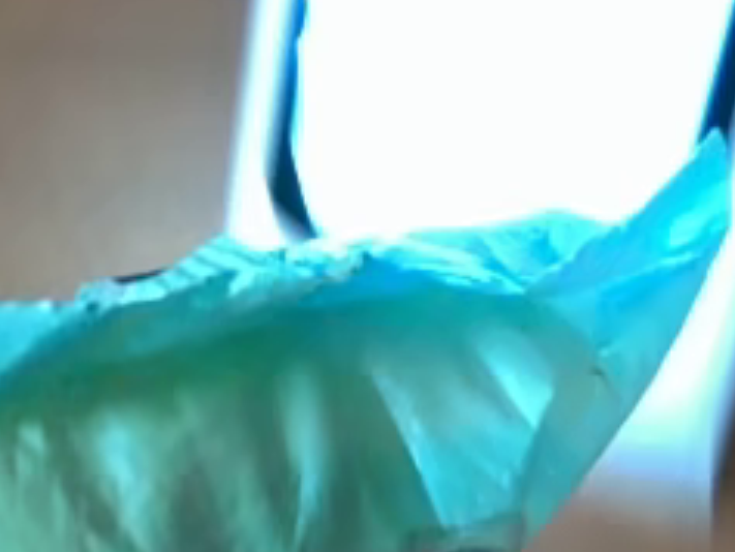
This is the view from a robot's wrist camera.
### Not the pixel distance, the real one: how far is point (x=10, y=122) from point (x=227, y=17), in inches? Number only.
3.1

### Distance from camera to point (x=227, y=17) minus distance to point (x=690, y=79): what is it, in inches? Number only.
5.1

### What's the distance from my viewpoint to point (x=417, y=88), in inches? Number only.
6.5

